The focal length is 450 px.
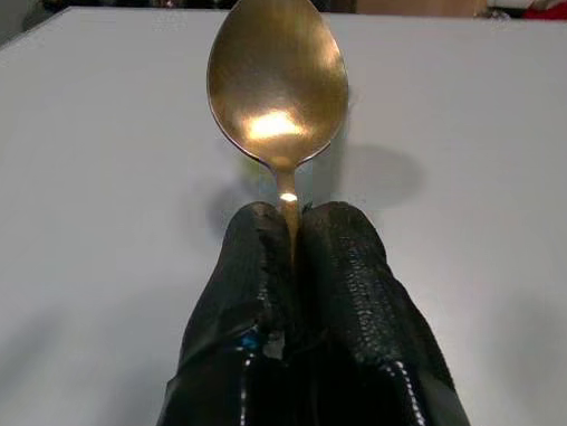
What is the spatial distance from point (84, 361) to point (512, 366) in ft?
0.675

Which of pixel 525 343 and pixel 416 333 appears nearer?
pixel 416 333

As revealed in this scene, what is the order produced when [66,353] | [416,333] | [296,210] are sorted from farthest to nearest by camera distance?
1. [66,353]
2. [296,210]
3. [416,333]

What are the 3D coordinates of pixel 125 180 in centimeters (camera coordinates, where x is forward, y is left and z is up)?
(33.8, 11.9, 2.4)

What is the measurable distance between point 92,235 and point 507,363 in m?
0.247

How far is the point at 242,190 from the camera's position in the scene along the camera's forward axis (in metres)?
0.323

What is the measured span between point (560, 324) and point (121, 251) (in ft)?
0.807

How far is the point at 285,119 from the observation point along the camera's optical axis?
0.127 meters

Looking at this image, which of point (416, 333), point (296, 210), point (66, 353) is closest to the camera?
point (416, 333)

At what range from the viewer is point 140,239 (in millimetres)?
290

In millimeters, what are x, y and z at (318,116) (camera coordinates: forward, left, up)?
(128, -10, 27)

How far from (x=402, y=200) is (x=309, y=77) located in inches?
7.94

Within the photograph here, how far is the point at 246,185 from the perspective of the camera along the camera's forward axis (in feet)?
1.073

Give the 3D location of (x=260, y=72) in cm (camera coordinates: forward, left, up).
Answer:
(12.7, 0.7, 4.0)

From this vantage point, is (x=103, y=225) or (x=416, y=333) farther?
(x=103, y=225)

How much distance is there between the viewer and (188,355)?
65mm

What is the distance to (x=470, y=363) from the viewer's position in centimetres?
22.4

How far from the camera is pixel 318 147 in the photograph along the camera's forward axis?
0.129 m

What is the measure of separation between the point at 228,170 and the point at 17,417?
20.0cm

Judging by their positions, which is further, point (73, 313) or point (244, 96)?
point (73, 313)

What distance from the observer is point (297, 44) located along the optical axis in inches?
5.10

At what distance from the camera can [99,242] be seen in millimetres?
290

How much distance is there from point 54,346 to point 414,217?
0.735ft
